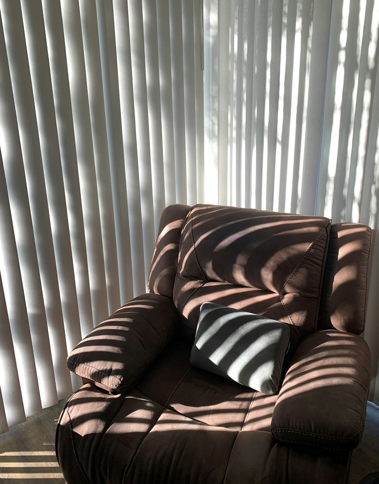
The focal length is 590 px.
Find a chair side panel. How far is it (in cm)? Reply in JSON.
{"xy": [345, 278], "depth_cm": 230.6}
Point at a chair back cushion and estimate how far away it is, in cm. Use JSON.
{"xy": [252, 266], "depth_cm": 242.0}
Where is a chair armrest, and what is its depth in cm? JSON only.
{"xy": [324, 392], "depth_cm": 193.9}
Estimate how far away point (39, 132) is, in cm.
249.1
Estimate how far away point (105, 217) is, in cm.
278.3
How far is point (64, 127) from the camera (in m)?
2.542
